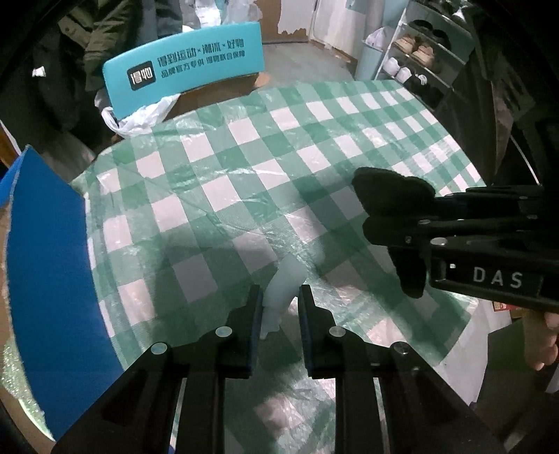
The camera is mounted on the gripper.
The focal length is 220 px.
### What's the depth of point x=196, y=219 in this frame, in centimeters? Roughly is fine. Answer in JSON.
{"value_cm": 19}

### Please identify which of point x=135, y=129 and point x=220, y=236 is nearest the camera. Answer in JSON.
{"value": "point x=220, y=236"}

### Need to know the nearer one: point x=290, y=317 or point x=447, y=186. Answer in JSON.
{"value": "point x=290, y=317"}

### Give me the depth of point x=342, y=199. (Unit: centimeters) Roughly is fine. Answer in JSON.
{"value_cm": 23}

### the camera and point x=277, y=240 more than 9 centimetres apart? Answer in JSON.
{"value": true}

